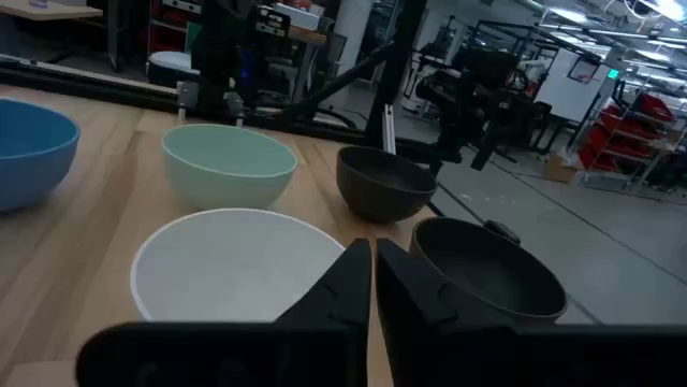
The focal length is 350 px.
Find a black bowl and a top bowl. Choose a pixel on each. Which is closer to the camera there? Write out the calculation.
Black bowl: pixel (388, 187), depth ≈ 44.0 cm
Top bowl: pixel (39, 133), depth ≈ 36.2 cm
Depths: 36.2 < 44.0
Closer to the camera: top bowl
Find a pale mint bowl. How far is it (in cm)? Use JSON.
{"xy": [230, 178], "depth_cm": 34.8}
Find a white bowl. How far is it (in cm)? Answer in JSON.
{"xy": [230, 263], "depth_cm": 29.2}
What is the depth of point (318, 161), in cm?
67.5
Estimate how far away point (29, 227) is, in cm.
30.5
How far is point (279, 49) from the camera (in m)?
0.583
